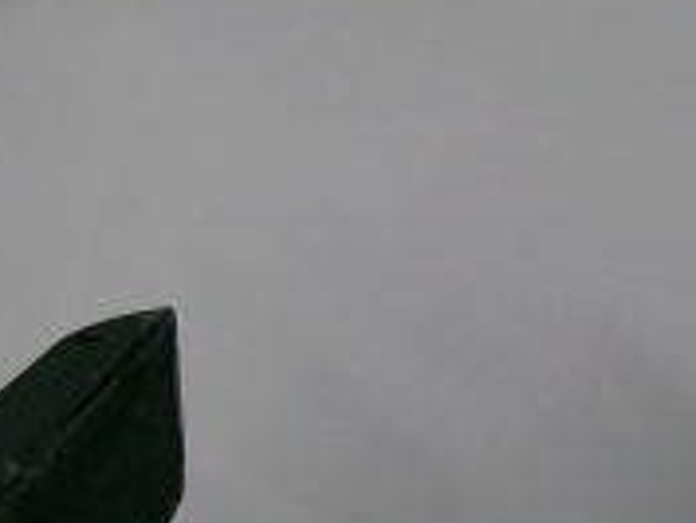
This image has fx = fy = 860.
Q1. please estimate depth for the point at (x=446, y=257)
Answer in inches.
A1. 8.8 in

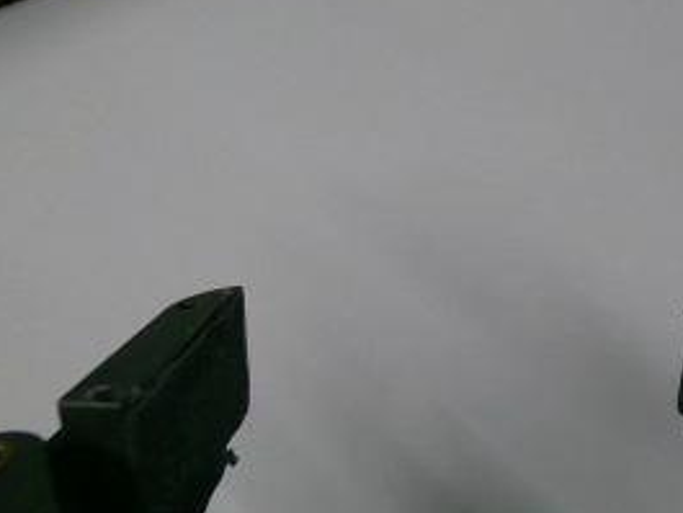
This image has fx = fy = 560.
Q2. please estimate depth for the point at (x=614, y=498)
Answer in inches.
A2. 5.2 in

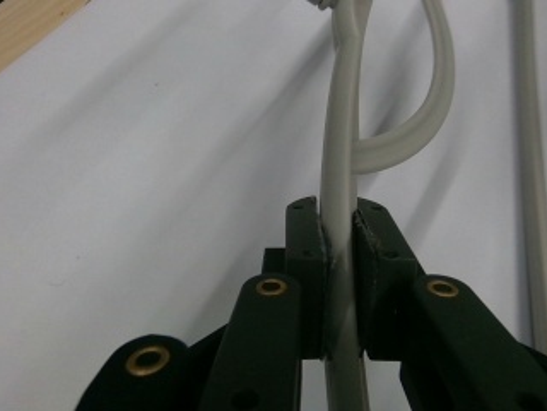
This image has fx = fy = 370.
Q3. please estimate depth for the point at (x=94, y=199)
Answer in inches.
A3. 7.0 in

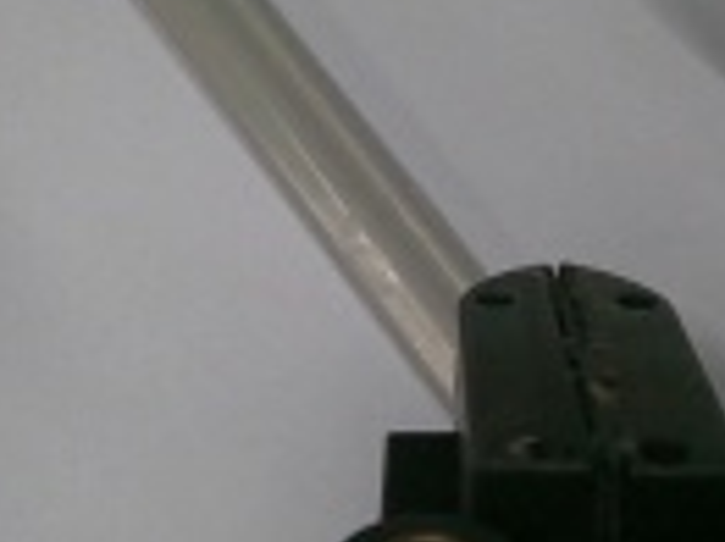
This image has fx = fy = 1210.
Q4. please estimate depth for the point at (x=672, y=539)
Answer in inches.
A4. 2.8 in

